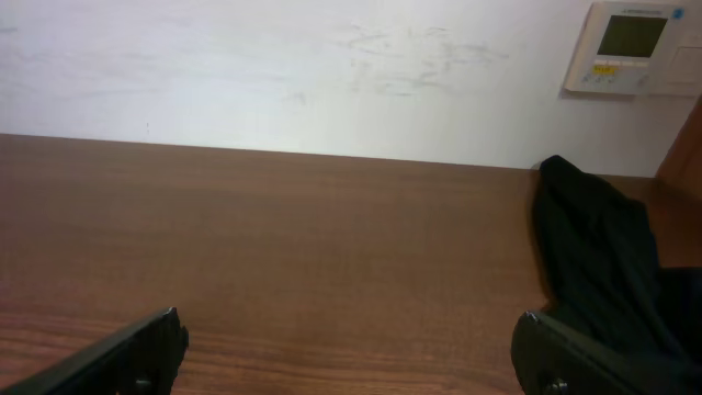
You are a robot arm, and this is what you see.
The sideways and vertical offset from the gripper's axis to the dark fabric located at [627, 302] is 262 mm to the right and 157 mm down.
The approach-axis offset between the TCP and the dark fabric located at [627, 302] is 190 mm.
